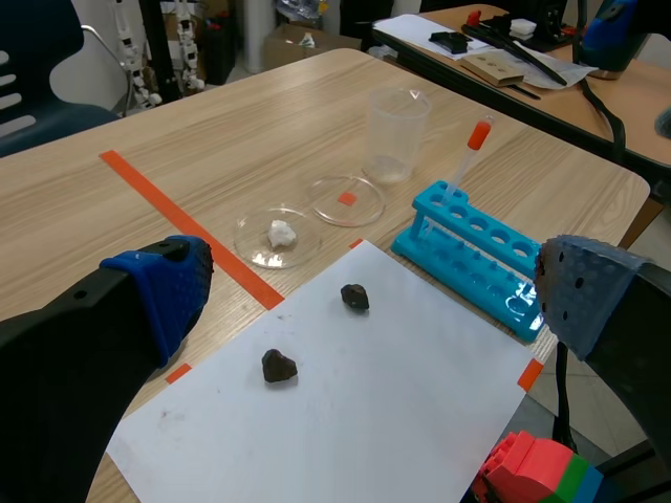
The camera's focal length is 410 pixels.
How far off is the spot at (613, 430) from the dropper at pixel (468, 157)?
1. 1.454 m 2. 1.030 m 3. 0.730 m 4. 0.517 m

2. 1.030 m

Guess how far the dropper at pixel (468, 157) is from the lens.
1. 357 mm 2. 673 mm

1. 357 mm

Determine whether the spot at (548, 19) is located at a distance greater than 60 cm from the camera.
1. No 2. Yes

2. Yes

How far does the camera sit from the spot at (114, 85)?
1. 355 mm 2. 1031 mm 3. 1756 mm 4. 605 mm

3. 1756 mm

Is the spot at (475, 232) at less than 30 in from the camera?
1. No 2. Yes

2. Yes

